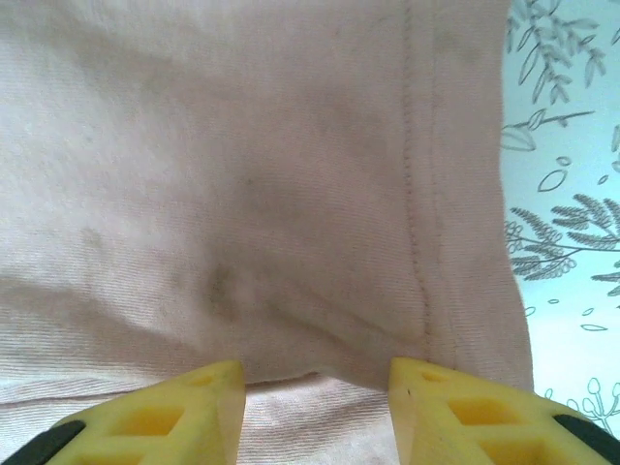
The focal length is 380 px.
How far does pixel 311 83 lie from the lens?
9.6 centimetres

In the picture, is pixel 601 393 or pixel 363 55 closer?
pixel 363 55

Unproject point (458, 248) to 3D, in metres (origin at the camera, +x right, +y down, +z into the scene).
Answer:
(0.039, 0.004, 0.100)

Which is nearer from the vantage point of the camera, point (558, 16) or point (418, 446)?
point (418, 446)

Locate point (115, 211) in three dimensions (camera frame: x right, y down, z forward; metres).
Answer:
(-0.051, -0.005, 0.097)

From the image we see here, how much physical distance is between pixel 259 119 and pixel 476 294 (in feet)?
0.241

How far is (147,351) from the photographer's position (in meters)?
0.099

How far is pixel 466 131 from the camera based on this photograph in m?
0.101

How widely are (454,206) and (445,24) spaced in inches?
1.83

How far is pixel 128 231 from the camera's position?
0.098 meters

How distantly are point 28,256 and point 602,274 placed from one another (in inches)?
6.43

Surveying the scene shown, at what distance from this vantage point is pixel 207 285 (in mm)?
100

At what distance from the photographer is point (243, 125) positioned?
0.316ft

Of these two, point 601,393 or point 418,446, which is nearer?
point 418,446

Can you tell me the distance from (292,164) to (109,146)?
0.151 feet

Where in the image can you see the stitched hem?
[417, 194]

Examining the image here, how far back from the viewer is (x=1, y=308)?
0.311 feet

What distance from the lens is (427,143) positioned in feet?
0.321
